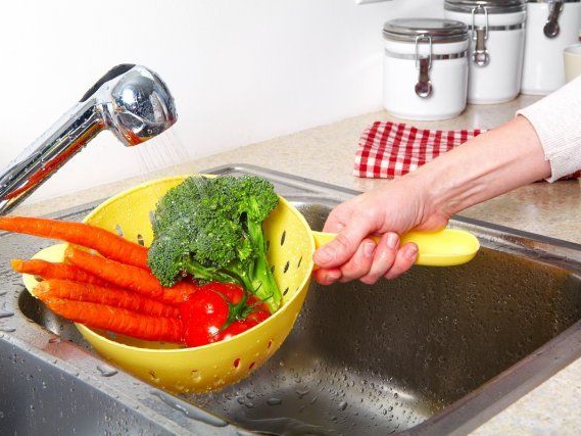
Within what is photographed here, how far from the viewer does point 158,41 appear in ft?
4.27

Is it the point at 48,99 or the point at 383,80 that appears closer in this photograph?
the point at 48,99

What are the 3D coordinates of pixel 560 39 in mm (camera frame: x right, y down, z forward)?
(610, -404, 1821)

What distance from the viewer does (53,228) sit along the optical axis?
2.78ft

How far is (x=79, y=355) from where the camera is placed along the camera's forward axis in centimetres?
79

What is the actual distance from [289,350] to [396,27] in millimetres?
722

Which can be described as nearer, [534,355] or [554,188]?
[534,355]

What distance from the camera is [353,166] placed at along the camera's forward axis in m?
1.34

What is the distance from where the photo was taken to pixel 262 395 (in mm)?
1137

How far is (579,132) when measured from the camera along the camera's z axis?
3.24ft

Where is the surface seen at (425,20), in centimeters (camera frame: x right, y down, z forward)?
(27, -40, 162)

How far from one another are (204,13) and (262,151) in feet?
0.86

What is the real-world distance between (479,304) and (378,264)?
213 millimetres

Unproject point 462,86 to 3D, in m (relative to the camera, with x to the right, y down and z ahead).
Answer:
(0.35, -0.27, 1.65)

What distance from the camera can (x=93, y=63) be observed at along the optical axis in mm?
1229

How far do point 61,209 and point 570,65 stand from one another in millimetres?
924

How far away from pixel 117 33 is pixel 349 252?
58cm

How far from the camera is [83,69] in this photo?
1220mm

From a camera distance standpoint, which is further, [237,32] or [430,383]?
[237,32]

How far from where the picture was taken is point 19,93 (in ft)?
3.81

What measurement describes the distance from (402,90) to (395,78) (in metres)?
0.03

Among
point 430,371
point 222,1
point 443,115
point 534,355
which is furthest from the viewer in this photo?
point 443,115

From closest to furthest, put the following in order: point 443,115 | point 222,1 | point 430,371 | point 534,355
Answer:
point 534,355
point 430,371
point 222,1
point 443,115
